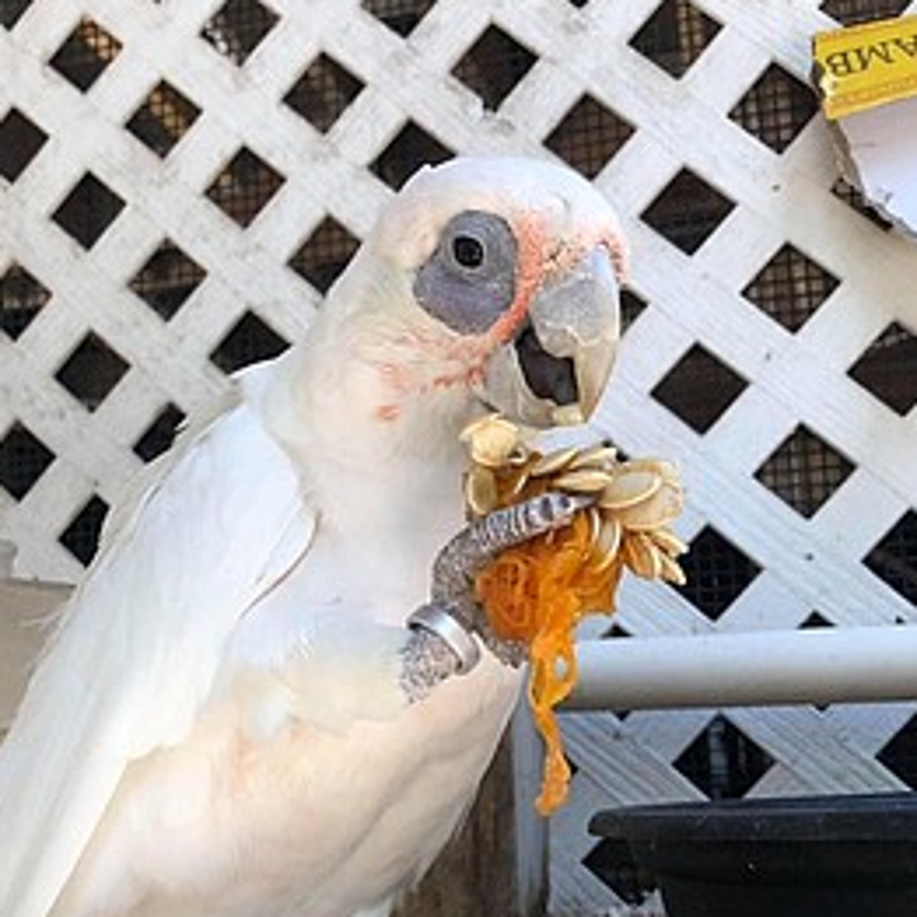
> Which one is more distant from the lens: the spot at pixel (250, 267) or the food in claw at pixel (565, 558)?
the spot at pixel (250, 267)
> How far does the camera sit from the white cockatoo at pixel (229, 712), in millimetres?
689mm
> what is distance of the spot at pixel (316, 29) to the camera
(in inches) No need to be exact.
37in
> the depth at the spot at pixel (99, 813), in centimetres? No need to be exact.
70cm
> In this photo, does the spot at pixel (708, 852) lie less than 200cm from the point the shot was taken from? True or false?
true
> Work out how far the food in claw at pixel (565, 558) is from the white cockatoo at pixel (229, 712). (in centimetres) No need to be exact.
12cm
